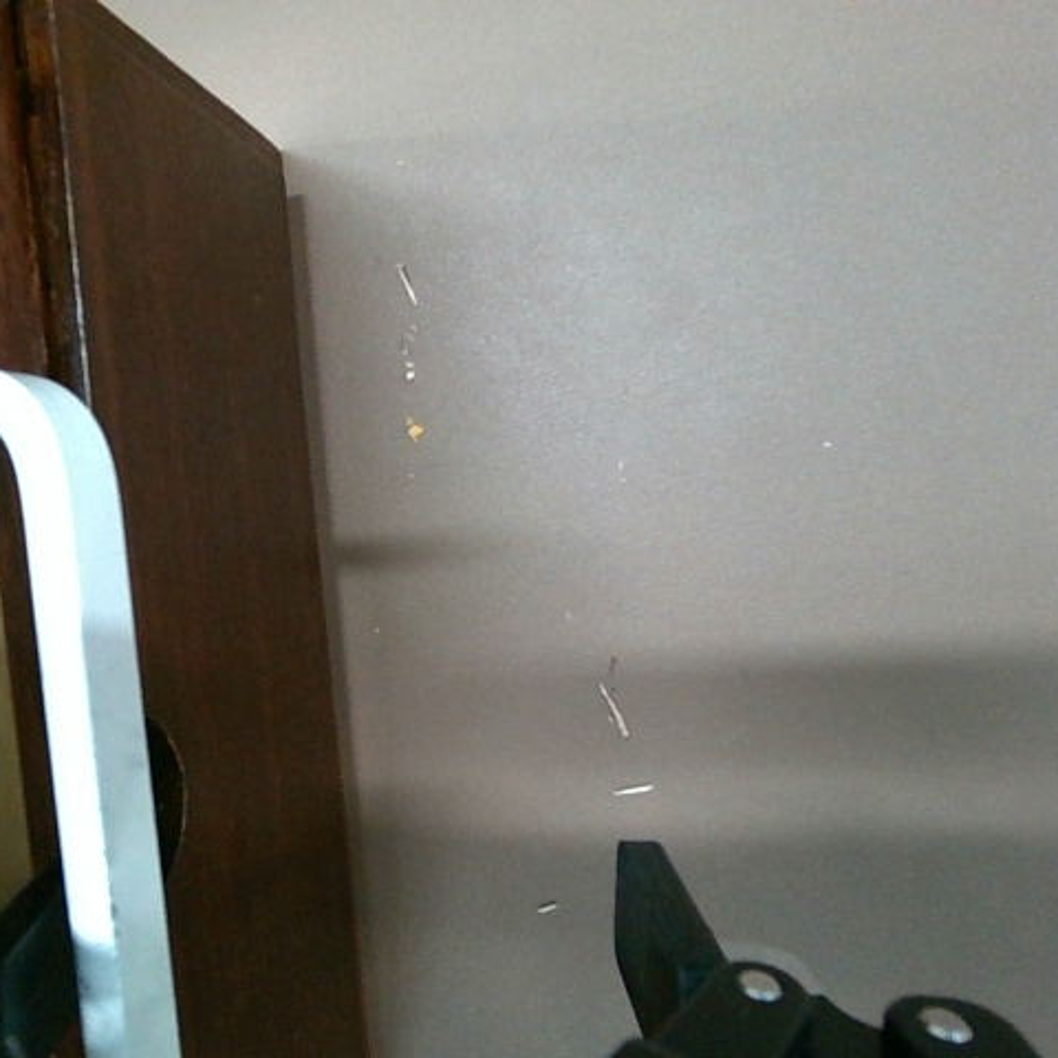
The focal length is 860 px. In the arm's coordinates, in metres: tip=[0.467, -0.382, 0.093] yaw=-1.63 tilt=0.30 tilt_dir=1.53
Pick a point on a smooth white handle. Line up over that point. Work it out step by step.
Smooth white handle: pixel (49, 430)
Where the gripper would land: (489, 709)
Gap right in the image ≈ -0.024 m
Gap up in the image ≈ 0.083 m
Image right, in the arm's axes = (cos(yaw), sin(yaw)) = (cos(-1.63), sin(-1.63)) = (-0.059, -0.998)
Image up, in the arm's axes = (-sin(yaw), cos(yaw)) = (0.998, -0.059)
Move = gap right × image right + gap up × image up = -0.024 × (-0.059, -0.998) + 0.083 × (0.998, -0.059) = (0.084, 0.019) m
Target = tip + move = (0.467, -0.382) + (0.084, 0.019) = (0.551, -0.363) m
Length of the move = √(0.084² + 0.019²) = 0.086 m
Lined up before moving (within 0.02 m)? 0.086 ≥ 0.02, so no
